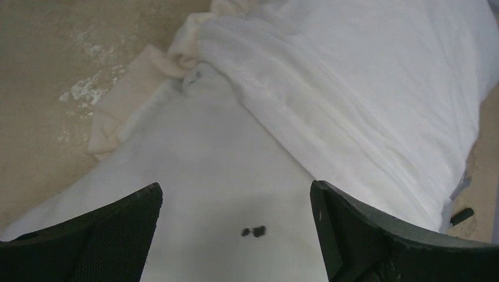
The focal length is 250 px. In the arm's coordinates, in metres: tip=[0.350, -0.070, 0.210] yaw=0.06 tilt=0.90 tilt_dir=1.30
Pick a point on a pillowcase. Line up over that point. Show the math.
Pillowcase: pixel (365, 99)
Spot straight below the gripper: (188, 160)
Gap right in the picture ≈ 0.114 m
Gap up in the picture ≈ 0.060 m
Picture right, in the arm's axes = (cos(yaw), sin(yaw)) = (cos(0.06), sin(0.06)) = (0.998, 0.060)
Picture up, in the arm's axes = (-sin(yaw), cos(yaw)) = (-0.060, 0.998)
Move = gap right · picture right + gap up · picture up = 0.114 · (0.998, 0.060) + 0.060 · (-0.060, 0.998) = (0.110, 0.067) m
New position = tip + move = (0.350, -0.070) + (0.110, 0.067) = (0.460, -0.003) m
Length of the move = √(0.110² + 0.067²) = 0.129 m
Lined up to begin with (within 0.02 m)? 0.129 ≥ 0.02, so no
